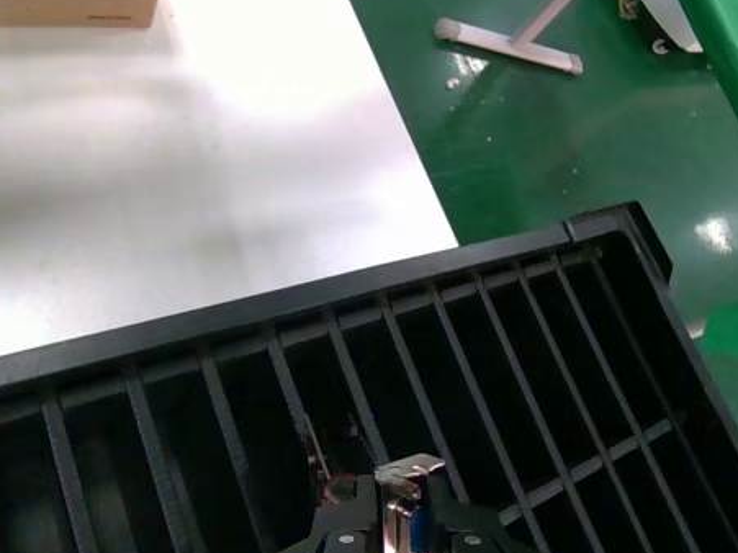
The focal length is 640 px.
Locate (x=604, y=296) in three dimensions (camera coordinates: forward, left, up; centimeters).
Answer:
(49.6, -18.1, -1.6)

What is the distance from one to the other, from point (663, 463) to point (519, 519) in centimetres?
15.4

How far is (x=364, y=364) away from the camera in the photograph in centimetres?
42.6

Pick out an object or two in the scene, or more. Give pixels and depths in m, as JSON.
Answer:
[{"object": "crate", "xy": [126, 364], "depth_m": 0.308}]

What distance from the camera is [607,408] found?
46.4cm

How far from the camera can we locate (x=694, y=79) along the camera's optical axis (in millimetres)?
2383

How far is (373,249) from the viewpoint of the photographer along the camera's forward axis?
0.577 m

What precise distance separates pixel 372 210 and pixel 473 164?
3.842ft

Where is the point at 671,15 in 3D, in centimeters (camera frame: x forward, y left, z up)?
(220.6, -104.6, 90.3)

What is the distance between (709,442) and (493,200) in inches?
49.46

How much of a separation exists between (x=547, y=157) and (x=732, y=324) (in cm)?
90.5

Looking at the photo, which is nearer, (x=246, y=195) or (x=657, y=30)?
(x=246, y=195)

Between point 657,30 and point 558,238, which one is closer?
point 558,238

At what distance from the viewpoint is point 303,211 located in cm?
56.0

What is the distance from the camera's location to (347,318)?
0.391 meters

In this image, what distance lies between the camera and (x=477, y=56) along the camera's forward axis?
1.889 meters

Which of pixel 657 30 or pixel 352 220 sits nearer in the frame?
pixel 352 220

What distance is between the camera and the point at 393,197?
609 mm
